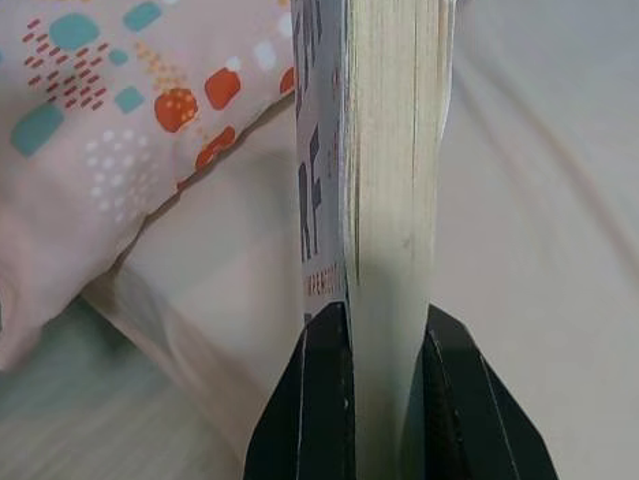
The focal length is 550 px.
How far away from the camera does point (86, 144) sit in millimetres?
382

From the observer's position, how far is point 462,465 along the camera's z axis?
0.067 metres

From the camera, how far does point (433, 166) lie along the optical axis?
0.086m

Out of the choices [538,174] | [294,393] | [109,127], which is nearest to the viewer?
[294,393]

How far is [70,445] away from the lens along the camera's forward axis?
86.5cm

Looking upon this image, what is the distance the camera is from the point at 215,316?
16.37 inches

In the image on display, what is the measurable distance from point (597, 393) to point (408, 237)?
1.107 ft

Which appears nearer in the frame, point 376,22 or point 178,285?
point 376,22

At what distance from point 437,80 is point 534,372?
32.9 centimetres

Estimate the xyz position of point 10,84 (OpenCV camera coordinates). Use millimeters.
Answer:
(-207, -104, 380)

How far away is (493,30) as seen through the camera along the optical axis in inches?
22.09

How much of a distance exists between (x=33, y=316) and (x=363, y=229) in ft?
1.225

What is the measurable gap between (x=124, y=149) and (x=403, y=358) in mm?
352

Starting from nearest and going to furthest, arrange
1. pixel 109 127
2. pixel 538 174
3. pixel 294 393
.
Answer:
pixel 294 393 → pixel 109 127 → pixel 538 174

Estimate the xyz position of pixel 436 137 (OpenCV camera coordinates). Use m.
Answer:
(0.018, -0.016, 0.087)

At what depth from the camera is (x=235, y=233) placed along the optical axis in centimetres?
44.8

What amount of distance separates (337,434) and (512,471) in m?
0.021

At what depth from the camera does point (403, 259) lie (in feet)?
0.274

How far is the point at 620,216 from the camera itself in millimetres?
429

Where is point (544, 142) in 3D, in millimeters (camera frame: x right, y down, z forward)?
(192, -83, 474)

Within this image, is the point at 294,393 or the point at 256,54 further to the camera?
the point at 256,54

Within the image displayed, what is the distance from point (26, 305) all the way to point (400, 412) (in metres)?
0.372

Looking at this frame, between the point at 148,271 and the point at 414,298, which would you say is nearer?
the point at 414,298
